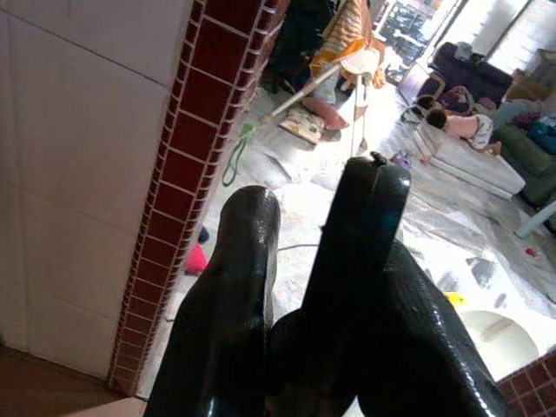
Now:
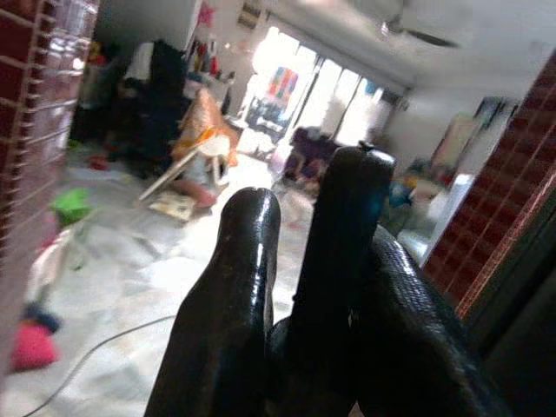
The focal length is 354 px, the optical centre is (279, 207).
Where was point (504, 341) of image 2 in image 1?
out of view
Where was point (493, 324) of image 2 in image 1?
out of view
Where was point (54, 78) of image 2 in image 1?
out of view
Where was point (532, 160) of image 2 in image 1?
out of view
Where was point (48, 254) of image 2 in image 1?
hidden
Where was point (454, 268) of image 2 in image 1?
out of view
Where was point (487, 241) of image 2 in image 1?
out of view
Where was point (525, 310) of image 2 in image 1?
out of view
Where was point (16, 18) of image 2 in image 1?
out of view
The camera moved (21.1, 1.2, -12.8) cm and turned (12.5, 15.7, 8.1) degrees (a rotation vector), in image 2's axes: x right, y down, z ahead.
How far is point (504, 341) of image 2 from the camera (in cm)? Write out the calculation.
Match in image 1: out of view, so can't triangulate
Depth ≈ 77.9 cm
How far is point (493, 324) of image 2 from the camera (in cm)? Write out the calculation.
Match in image 1: out of view, so can't triangulate
Depth ≈ 77.8 cm
